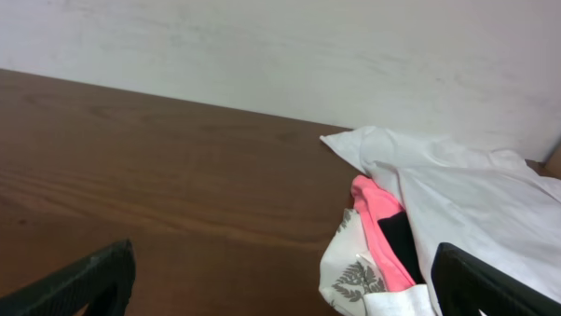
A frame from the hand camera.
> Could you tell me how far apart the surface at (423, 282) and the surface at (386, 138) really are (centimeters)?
33.9
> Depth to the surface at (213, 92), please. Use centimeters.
60.2
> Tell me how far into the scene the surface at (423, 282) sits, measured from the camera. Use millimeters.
280
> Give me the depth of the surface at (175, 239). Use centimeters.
31.2
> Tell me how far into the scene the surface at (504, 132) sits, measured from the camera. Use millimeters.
609
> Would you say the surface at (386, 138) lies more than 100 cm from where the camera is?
nope
